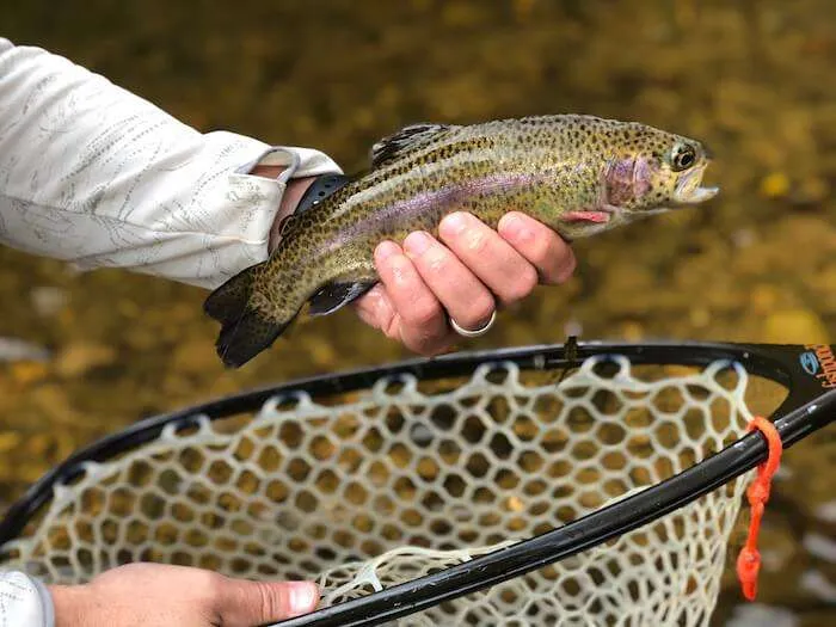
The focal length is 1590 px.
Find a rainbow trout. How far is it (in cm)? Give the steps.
Position in the image: (444, 183)
Endpoints: (208, 297), (692, 140)
Apparent size = sqrt((692 - 208)^2 + (297 - 140)^2) = 509 px
Real size: about 22.9 cm
Distance = focal length * real size / apparent size = 1590 * 22.9 / 509 = 71.5 cm
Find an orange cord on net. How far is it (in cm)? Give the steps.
Position in the image: (758, 506)
Endpoints: (747, 597), (768, 420)
Apparent size = sqrt((768 - 747)^2 + (597 - 420)^2) = 178 px
Real size: about 8.1 cm
Distance = focal length * real size / apparent size = 1590 * 8.1 / 178 = 72.4 cm
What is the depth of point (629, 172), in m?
0.701
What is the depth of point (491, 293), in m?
0.727
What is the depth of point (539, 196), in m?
0.706
